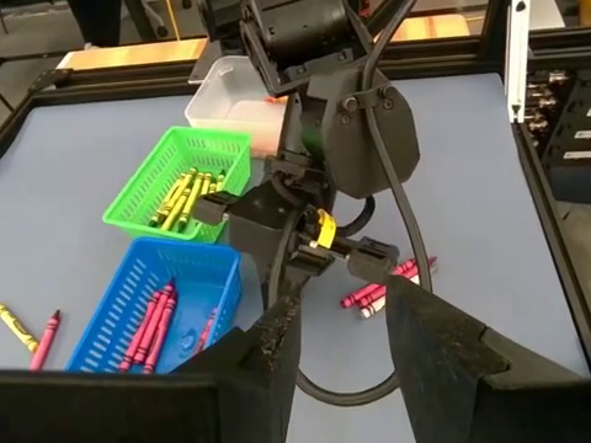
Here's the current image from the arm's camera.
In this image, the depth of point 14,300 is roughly 0.431 m.
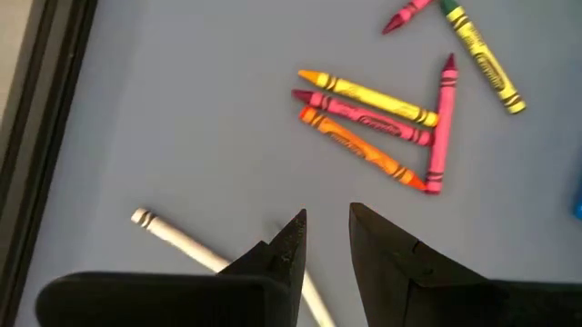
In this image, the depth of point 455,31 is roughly 0.192 m.
